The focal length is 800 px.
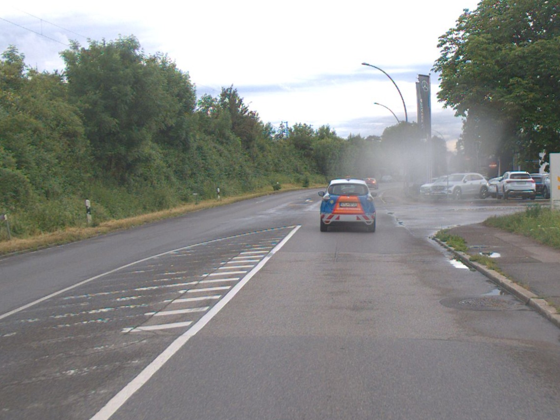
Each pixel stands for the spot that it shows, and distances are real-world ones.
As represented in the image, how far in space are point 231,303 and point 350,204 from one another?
1354 cm

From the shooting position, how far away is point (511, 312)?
30.1 ft

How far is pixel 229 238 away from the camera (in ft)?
69.3

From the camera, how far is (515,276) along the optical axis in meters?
11.8

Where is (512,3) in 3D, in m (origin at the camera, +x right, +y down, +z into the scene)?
(8.67, -7.35, 28.78)

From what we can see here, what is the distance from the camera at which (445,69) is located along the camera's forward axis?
2917cm

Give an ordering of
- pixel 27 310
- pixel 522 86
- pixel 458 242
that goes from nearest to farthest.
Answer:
pixel 27 310 → pixel 458 242 → pixel 522 86

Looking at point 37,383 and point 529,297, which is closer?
point 37,383

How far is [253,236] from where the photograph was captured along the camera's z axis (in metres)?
21.9

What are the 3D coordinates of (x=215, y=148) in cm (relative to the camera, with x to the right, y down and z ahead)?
(-550, -501, 6910)

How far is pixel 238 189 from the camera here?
6937cm

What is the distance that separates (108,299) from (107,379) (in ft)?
14.9

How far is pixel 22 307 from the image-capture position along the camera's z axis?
10480 mm

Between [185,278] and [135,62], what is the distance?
32.4 metres

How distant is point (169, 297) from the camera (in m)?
10.6

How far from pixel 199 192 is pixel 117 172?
9259mm

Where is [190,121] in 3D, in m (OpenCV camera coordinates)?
(-6.32, -6.06, 57.56)

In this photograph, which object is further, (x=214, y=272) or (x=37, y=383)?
(x=214, y=272)

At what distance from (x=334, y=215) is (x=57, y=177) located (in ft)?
48.3

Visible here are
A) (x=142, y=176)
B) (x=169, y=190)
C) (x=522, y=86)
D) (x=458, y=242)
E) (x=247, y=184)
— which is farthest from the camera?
(x=247, y=184)

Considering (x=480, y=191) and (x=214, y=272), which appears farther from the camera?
(x=480, y=191)

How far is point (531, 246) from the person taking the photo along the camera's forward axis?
16.7 m

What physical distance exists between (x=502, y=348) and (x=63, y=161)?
1218 inches
